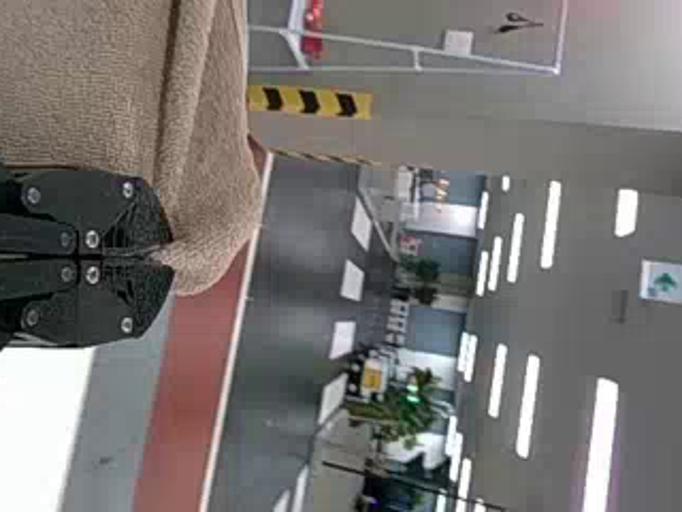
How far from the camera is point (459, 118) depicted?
2.129 m

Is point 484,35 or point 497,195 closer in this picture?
point 484,35

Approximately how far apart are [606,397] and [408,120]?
9.106 ft

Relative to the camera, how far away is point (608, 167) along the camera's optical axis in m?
2.378

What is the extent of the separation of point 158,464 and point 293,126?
190.9 centimetres

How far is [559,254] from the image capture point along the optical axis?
5.685m

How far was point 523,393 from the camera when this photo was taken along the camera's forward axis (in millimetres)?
6344

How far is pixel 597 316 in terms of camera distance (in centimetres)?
411.5

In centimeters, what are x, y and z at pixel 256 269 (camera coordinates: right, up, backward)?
(-60.5, -9.9, -330.9)

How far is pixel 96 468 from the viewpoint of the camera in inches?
71.90

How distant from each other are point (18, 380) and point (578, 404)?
4.707 metres

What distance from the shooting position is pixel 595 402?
12.649 feet

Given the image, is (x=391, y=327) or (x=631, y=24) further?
(x=391, y=327)

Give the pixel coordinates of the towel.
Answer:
(62, 97)

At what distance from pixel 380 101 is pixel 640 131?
1.122 m

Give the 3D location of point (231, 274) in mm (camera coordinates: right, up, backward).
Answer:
(-684, -112, -2865)

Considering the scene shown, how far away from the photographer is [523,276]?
754.4 cm

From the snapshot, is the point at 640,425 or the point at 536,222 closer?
the point at 640,425
